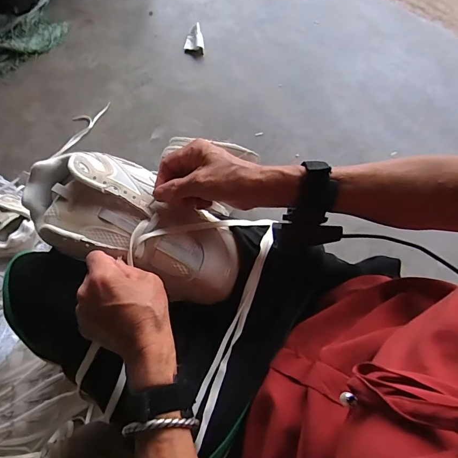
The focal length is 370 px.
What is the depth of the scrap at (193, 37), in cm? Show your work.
Endpoints: (196, 22), (196, 57)
Real size ≈ 12.5 cm
Size in the image = 57 − 22 = 35 px
Distance = focal length × real size ÷ size in the image = 370 × 12.5 ÷ 35 = 132.1 cm
